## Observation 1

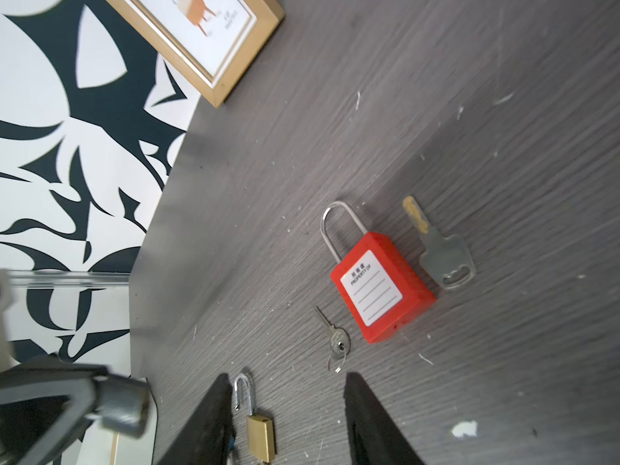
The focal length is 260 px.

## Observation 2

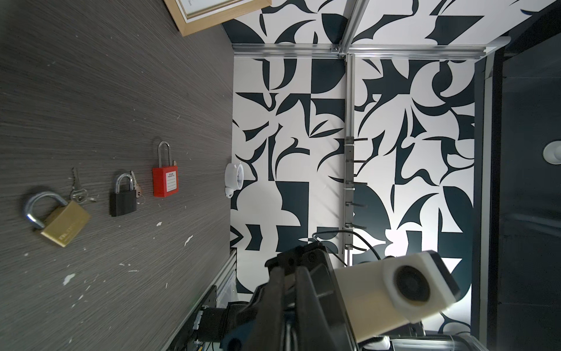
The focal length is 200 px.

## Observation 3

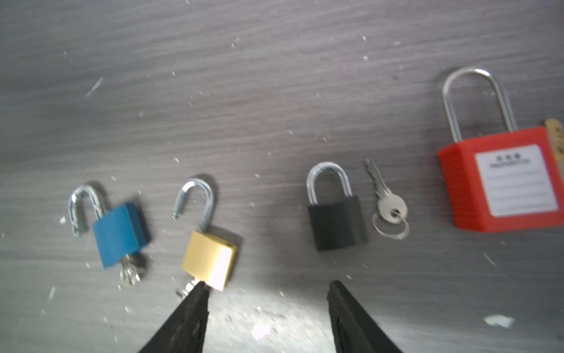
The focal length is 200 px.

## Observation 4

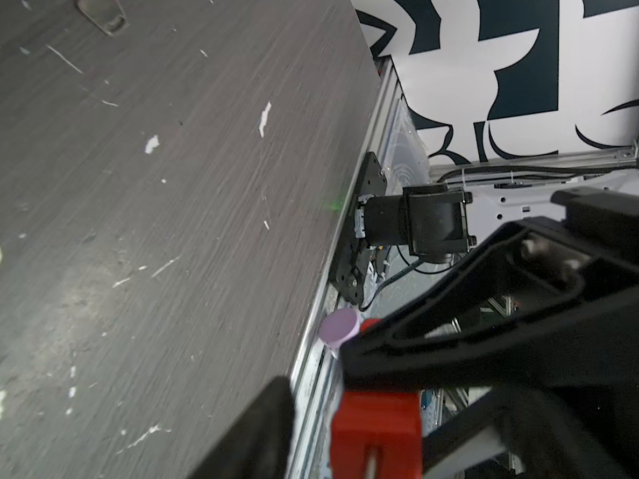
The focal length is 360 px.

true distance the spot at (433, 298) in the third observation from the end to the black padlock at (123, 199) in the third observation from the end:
33.6 centimeters.
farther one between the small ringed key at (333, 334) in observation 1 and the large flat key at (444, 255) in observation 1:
The small ringed key.
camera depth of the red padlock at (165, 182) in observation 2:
32.5 centimeters.
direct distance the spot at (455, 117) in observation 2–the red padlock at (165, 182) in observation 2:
96.6 centimeters.
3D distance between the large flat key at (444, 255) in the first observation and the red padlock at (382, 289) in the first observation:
3.6 centimeters.
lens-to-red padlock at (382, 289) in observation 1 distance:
14.5 centimeters.
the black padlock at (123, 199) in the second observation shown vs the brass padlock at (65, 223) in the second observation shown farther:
The black padlock.
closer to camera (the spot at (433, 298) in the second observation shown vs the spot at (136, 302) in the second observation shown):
The spot at (433, 298) in the second observation shown.
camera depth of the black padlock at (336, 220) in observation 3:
11.9 centimeters.
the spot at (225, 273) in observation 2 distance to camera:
67.2 centimeters.
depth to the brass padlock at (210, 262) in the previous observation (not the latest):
13.4 centimeters.
